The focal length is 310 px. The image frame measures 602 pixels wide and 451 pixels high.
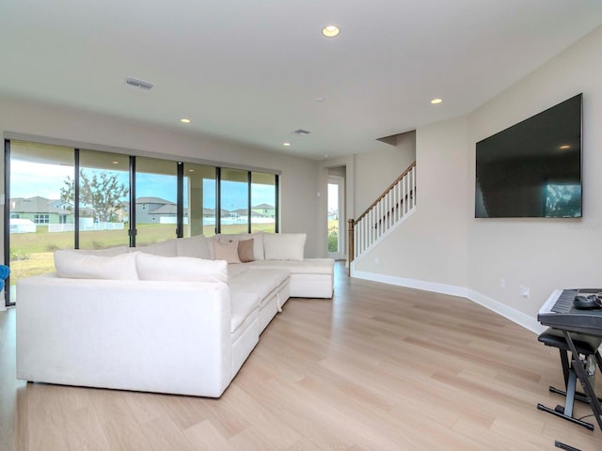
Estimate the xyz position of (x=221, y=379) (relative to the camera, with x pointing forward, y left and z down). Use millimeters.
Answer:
(2057, 526, 1018)

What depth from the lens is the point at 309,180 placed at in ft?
26.1

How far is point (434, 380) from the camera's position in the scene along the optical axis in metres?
2.29

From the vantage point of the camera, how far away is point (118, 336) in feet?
6.95

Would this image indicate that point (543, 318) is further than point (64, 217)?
No

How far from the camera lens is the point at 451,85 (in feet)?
11.5

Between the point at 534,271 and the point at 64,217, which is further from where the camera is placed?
the point at 64,217

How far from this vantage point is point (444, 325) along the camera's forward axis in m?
3.46

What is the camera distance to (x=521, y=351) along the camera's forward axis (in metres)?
2.77

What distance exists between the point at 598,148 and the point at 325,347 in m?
2.79

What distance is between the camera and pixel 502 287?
3.82m

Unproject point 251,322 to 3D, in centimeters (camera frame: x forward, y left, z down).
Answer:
(271, 43, 85)

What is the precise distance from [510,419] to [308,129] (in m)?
4.50

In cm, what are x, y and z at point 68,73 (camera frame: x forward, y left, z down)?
(318, 238, -155)

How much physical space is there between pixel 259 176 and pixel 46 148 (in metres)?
3.72

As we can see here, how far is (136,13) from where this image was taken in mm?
2240

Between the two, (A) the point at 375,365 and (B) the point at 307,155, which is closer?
(A) the point at 375,365

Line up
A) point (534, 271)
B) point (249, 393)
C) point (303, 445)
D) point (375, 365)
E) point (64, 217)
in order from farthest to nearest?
point (64, 217), point (534, 271), point (375, 365), point (249, 393), point (303, 445)

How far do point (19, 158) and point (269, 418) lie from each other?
4708mm

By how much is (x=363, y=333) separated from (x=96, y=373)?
2330mm

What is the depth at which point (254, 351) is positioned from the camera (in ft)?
9.10

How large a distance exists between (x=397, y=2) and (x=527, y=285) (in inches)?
122

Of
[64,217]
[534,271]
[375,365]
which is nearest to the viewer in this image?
[375,365]
